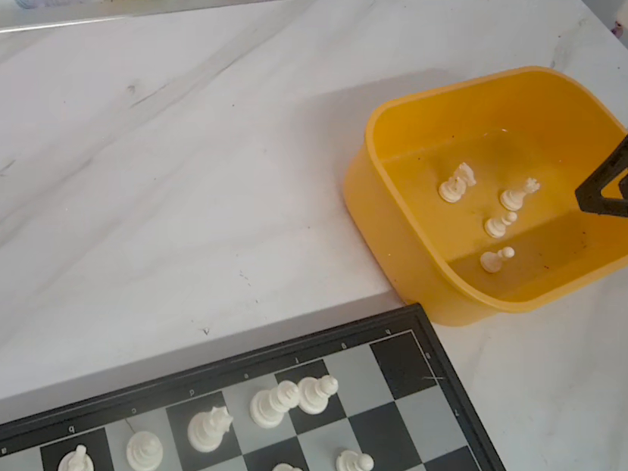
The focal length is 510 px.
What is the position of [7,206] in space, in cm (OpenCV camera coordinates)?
(-21.0, -1.9, 31.3)

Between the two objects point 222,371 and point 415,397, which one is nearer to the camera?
point 222,371

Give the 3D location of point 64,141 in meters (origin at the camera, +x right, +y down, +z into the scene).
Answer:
(-0.189, -0.068, 0.354)

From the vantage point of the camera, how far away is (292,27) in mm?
514

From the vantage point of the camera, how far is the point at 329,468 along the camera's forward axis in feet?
1.021

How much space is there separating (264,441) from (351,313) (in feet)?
0.396

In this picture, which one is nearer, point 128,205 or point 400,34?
point 128,205

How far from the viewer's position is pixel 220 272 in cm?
36.1

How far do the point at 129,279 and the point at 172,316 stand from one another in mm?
37

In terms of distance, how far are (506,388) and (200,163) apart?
10.59 inches

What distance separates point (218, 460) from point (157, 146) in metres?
0.222

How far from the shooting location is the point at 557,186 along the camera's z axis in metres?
0.537

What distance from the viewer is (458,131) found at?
0.508 m

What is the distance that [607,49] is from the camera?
70.1 centimetres

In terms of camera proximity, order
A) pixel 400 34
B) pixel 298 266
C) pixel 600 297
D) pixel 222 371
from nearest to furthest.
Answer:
pixel 222 371, pixel 298 266, pixel 600 297, pixel 400 34

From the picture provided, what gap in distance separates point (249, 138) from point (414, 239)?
0.155 m

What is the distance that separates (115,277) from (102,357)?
5.2 cm

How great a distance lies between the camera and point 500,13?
2.161 ft

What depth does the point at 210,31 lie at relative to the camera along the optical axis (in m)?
0.467

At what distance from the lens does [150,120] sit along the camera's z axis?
0.395 metres

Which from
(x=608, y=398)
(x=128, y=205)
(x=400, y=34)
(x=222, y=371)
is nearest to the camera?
(x=222, y=371)

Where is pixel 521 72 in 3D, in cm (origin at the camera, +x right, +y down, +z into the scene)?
(16.5, -13.0, 49.3)

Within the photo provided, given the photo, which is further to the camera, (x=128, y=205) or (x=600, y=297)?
(x=600, y=297)
